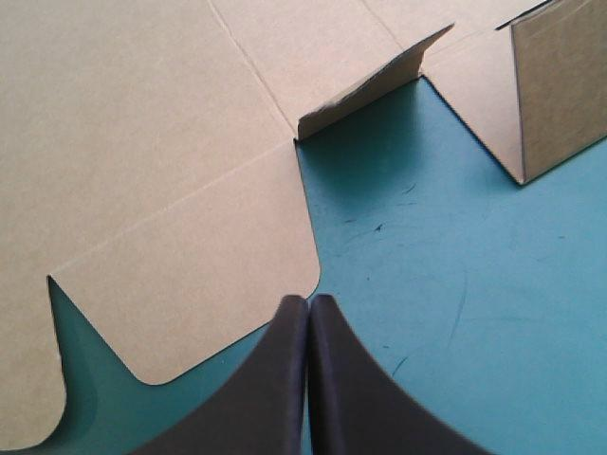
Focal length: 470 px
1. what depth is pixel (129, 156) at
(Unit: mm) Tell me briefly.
Along the camera's viewing axis, pixel (129, 156) is 333 millimeters out.
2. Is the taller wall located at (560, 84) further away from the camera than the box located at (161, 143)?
no
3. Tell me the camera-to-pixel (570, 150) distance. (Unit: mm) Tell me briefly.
The distance between the lens and pixel (570, 150) is 281 millimeters.
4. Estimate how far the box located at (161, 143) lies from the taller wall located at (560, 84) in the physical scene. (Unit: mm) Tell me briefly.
The taller wall located at (560, 84) and the box located at (161, 143) are 251 millimeters apart.
